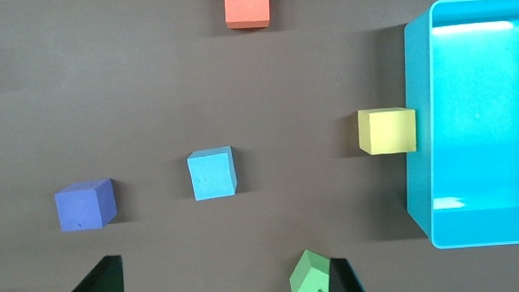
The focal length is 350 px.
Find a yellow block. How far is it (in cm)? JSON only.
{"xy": [385, 131], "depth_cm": 48.4}
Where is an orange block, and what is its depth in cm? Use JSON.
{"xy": [247, 0], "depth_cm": 46.0}
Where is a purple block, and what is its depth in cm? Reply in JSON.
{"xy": [85, 204], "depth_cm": 50.8}
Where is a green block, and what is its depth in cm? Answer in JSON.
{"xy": [312, 283], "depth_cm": 52.1}
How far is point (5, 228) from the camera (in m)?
0.579
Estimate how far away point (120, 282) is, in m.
0.150
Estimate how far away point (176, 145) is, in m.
0.553
